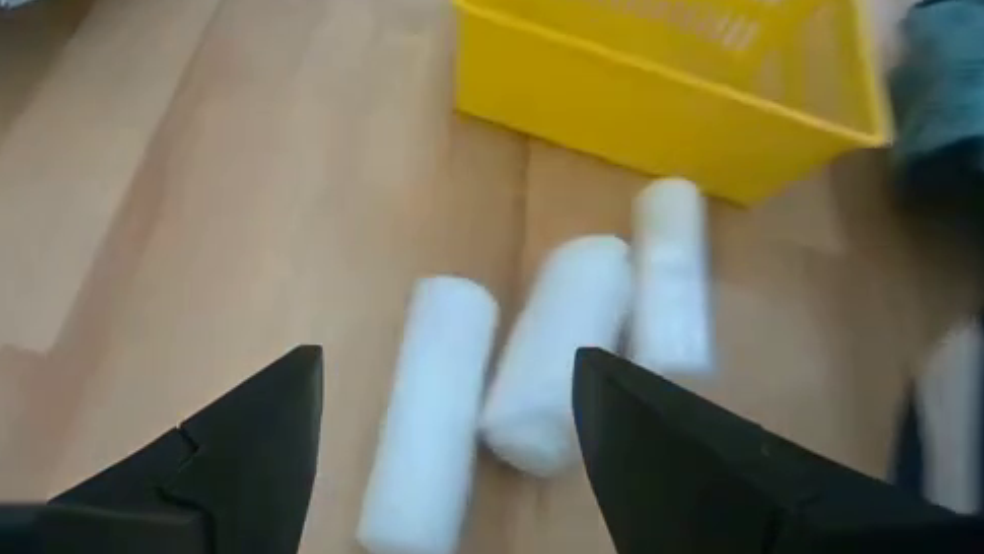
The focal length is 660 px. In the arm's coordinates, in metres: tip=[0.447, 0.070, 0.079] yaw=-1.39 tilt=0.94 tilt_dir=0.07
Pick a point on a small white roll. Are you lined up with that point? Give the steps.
Small white roll: at (425, 469)
Going straight down, the gripper lands at: (395, 481)
Gap right in the image ≈ 0.008 m
Gap up in the image ≈ 0.004 m
Image right, in the arm's axes = (cos(yaw), sin(yaw)) = (cos(-1.39), sin(-1.39)) = (0.180, -0.984)
Image up, in the arm's axes = (-sin(yaw), cos(yaw)) = (0.984, 0.180)
Move = gap right × image right + gap up × image up = 0.008 × (0.180, -0.984) + 0.004 × (0.984, 0.180) = (0.005, -0.007) m
Target = tip + move = (0.447, 0.070) + (0.005, -0.007) = (0.452, 0.063) m
Distance to move = √(0.005² + (-0.007)²) = 0.009 m
Lined up (within 0.02 m)? 0.009 < 0.02, so yes
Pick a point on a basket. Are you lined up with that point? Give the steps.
Basket: at (668, 49)
Going straight down, the gripper lands at: (395, 481)
Gap right in the image ≈ 0.126 m
Gap up in the image ≈ 0.201 m
Image right, in the arm's axes = (cos(yaw), sin(yaw)) = (cos(-1.39), sin(-1.39)) = (0.180, -0.984)
Image up, in the arm's axes = (-sin(yaw), cos(yaw)) = (0.984, 0.180)
Move = gap right × image right + gap up × image up = 0.126 × (0.180, -0.984) + 0.201 × (0.984, 0.180) = (0.220, -0.088) m
Target = tip + move = (0.447, 0.070) + (0.220, -0.088) = (0.667, -0.018) m
Distance to move = √(0.220² + (-0.088)²) = 0.237 m
Lined up (within 0.02 m)? 0.237 ≥ 0.02, so no
